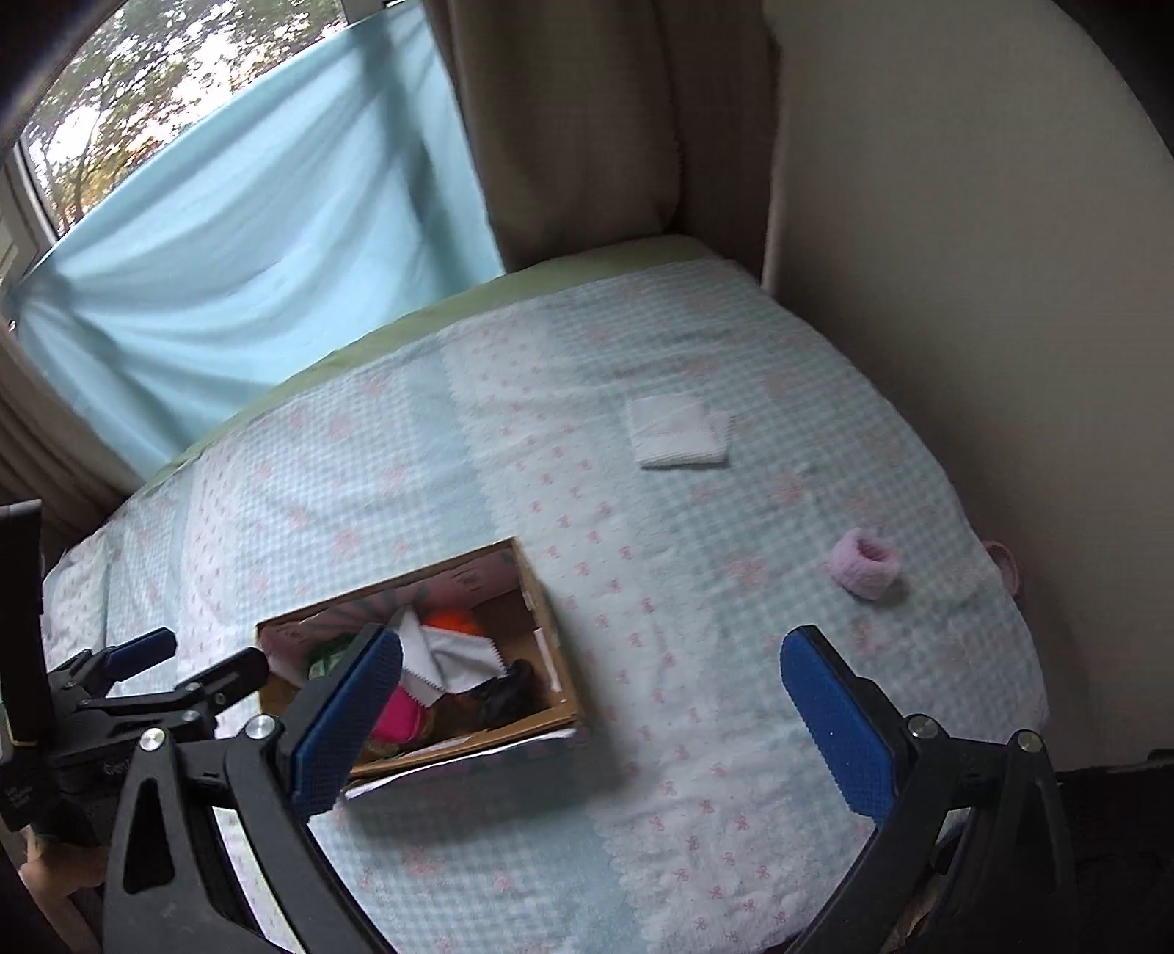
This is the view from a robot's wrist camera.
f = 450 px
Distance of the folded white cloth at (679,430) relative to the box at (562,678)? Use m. 0.321 m
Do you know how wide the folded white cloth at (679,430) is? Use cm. 12.3 cm
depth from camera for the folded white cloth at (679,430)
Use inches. 20.8 in
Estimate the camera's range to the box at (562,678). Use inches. 13.3 in
